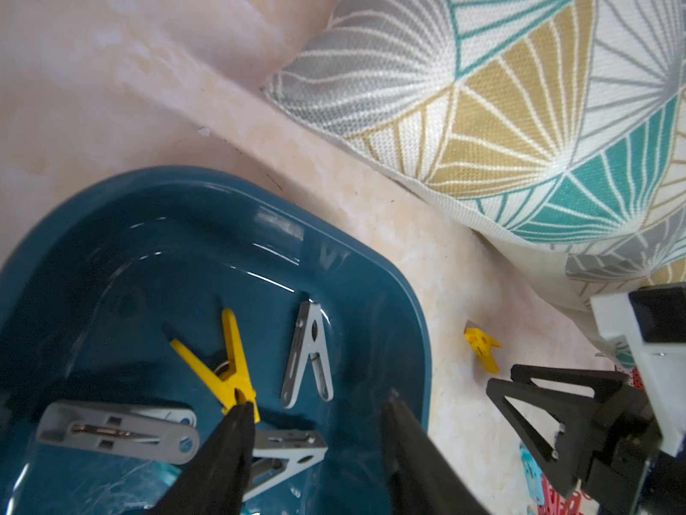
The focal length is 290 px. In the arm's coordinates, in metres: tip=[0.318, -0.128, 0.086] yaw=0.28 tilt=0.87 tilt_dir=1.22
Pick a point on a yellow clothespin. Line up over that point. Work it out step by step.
Yellow clothespin: pixel (230, 387)
Where the gripper would land: (246, 384)
Gap right in the image ≈ -0.008 m
Gap up in the image ≈ 0.000 m
Image right, in the arm's axes = (cos(yaw), sin(yaw)) = (cos(0.28), sin(0.28)) = (0.961, 0.276)
Image up, in the arm's axes = (-sin(yaw), cos(yaw)) = (-0.276, 0.961)
Move = gap right · image right + gap up · image up = -0.008 · (0.961, 0.276) + 0.000 · (-0.276, 0.961) = (-0.008, -0.002) m
New position = tip + move = (0.318, -0.128) + (-0.008, -0.002) = (0.310, -0.130) m
Distance to move = √((-0.008)² + (-0.002)²) = 0.008 m
Lined up before moving (within 0.02 m)? 0.008 < 0.02, so yes
